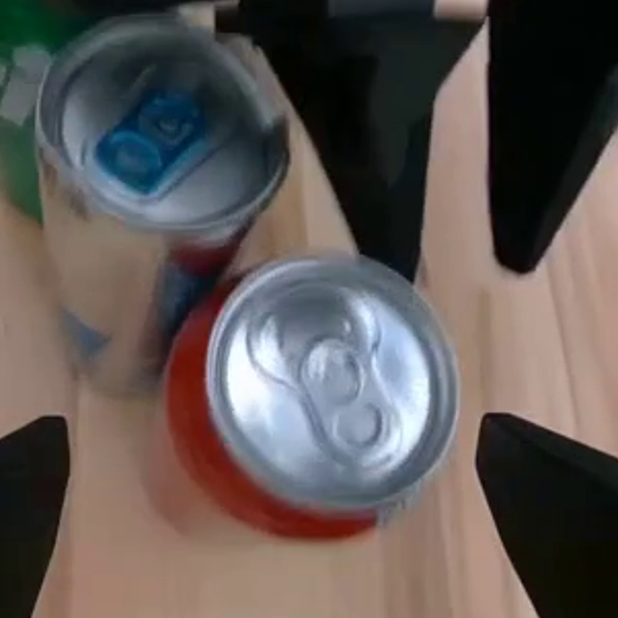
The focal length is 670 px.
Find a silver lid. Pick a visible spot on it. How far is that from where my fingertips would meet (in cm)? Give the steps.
Where the fingertips would meet: pixel (284, 438), depth ≈ 10.9 cm
Silver lid: pixel (317, 395), depth ≈ 13.5 cm
Forward = object depth - fingertip depth = 13.5 - 10.9 = 2.6 cm
Right of the fingertips ≈ 0.9 cm
Down from the fingertips ≈ -0.4 cm
Straight-line distance = sqrt(forward^2 + right^2 + down^2) = sqrt(2.6^2 + 0.9^2 + (-0.4)^2) = 2.8 cm
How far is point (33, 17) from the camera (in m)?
0.159
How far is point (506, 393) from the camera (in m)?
0.278
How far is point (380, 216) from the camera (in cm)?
15.1
